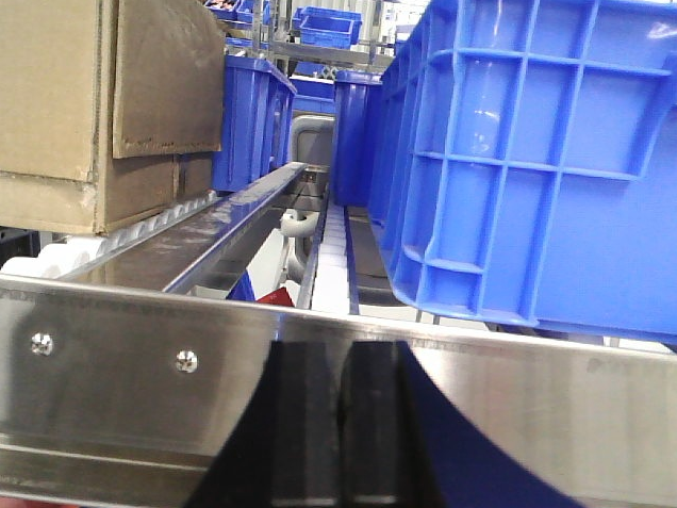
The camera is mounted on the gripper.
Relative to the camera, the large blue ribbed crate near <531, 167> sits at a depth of 265 mm.
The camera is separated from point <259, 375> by 216 mm.
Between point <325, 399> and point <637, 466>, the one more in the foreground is point <325, 399>.
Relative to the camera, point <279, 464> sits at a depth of 74 mm.
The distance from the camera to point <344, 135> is 668 mm.
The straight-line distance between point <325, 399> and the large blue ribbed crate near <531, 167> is 214 mm.
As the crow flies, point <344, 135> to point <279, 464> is 621 mm.
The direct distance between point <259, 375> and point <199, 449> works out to 38 mm.
